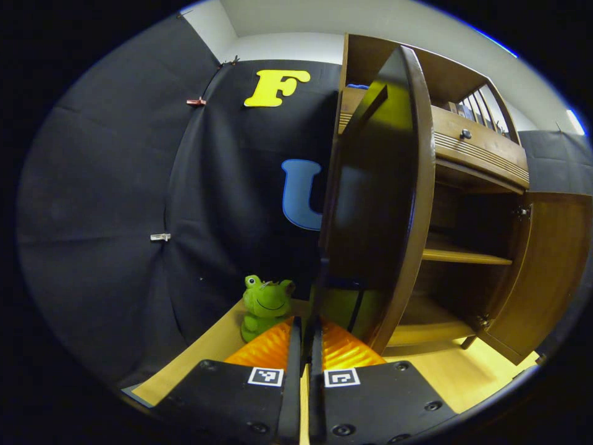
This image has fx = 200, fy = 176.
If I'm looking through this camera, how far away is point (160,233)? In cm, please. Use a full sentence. The photo places point (160,233) at a depth of 71.1 cm.
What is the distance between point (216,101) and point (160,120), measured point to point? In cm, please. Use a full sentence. The vector from point (216,101) to point (160,120) has a length of 33.6 cm.
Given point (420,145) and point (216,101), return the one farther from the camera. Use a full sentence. In terms of distance to the camera, between point (420,145) and point (216,101) the larger belongs to point (216,101).
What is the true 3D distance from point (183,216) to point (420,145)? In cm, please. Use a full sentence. Between point (183,216) and point (420,145), the distance is 91.3 cm.
